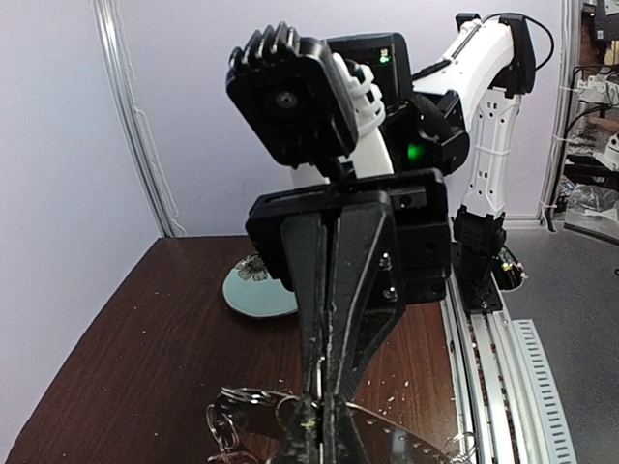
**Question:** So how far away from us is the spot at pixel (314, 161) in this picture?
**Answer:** Maybe 0.124 m.

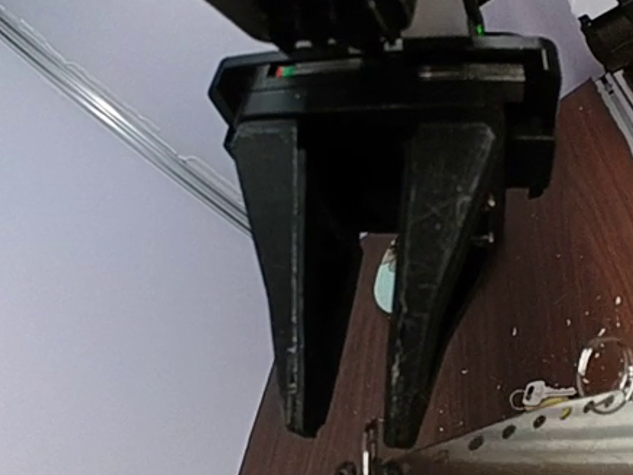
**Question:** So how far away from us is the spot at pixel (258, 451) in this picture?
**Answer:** Maybe 0.730 m.

